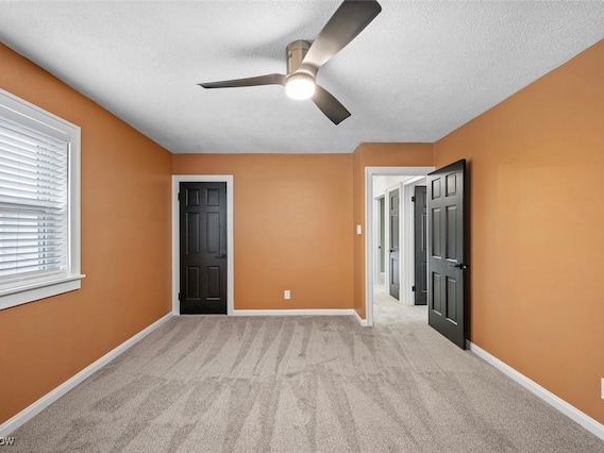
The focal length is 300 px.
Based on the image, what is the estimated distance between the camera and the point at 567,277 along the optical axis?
214 cm

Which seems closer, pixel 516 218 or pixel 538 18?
pixel 538 18

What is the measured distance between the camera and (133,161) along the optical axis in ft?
11.0

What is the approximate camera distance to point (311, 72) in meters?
1.76

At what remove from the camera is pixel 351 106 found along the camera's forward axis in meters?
2.85

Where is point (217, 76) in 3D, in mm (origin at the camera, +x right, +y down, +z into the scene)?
(-644, -1142, 2223)

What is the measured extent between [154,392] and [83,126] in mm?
2334

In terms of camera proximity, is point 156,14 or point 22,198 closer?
point 156,14

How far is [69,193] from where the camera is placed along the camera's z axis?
2359 mm

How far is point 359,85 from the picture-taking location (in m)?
2.42

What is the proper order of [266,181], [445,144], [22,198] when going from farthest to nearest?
[266,181], [445,144], [22,198]

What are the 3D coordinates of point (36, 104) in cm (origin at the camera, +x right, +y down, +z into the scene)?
(-191, -88, 208)

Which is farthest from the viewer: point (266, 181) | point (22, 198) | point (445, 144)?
point (266, 181)

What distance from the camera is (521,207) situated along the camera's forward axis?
255 centimetres

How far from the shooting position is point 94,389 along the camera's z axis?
2.37m

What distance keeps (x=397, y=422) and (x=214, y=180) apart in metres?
3.79

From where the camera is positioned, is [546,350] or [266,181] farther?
[266,181]

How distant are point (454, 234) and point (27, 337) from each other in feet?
12.9

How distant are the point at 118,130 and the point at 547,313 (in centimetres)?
422

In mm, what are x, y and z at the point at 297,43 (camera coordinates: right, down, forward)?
(-32, -1129, 1815)

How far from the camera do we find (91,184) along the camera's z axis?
2640mm

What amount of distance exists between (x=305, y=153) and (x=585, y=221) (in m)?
3.31

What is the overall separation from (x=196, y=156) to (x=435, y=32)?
12.0 feet
